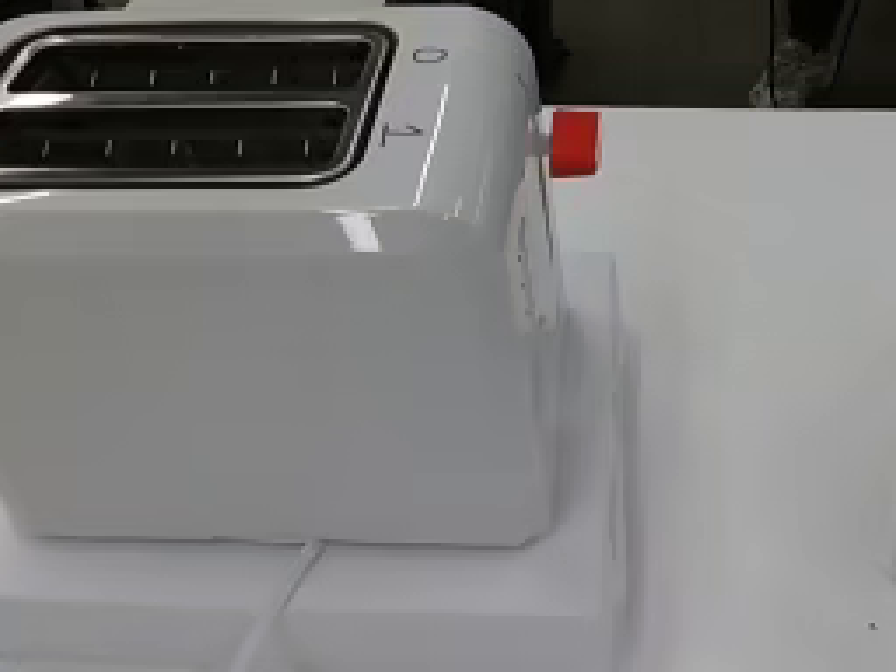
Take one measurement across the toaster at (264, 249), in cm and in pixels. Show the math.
Physical size ≈ 21.2 cm
Opposite edges: (264, 22), (264, 537)
Apparent size = 537 - 22 = 515 px
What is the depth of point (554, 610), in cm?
43.0
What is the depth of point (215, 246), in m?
0.348
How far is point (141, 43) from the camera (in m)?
0.420
